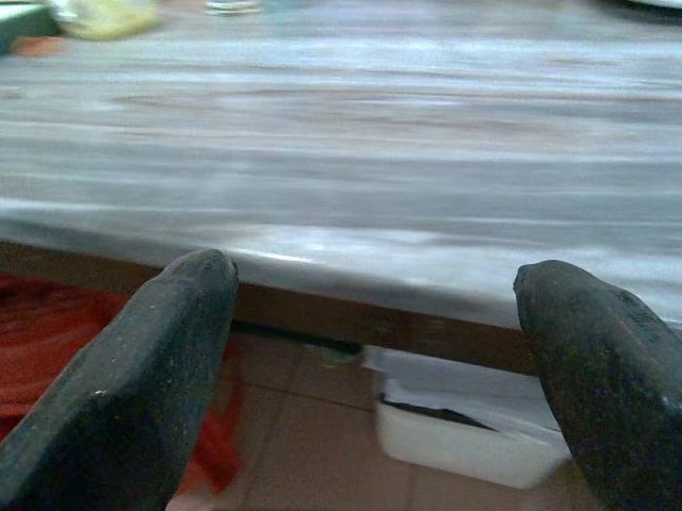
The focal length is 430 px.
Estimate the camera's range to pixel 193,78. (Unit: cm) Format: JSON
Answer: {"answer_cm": 26}
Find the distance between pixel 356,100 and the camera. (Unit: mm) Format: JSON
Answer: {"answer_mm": 231}
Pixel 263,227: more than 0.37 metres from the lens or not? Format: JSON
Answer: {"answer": false}
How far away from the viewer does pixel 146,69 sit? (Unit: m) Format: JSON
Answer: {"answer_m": 0.27}
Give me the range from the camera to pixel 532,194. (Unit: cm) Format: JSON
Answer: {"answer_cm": 16}
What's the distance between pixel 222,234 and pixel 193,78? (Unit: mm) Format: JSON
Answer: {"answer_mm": 159}
